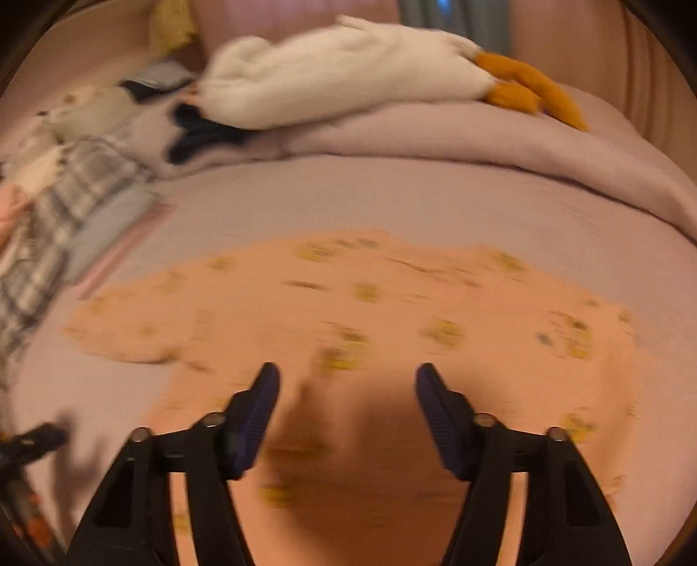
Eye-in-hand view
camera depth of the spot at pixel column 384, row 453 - 136 millimeters
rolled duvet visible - Yes
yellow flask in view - No
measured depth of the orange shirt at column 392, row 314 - 196 millimeters
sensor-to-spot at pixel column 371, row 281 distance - 218 millimeters
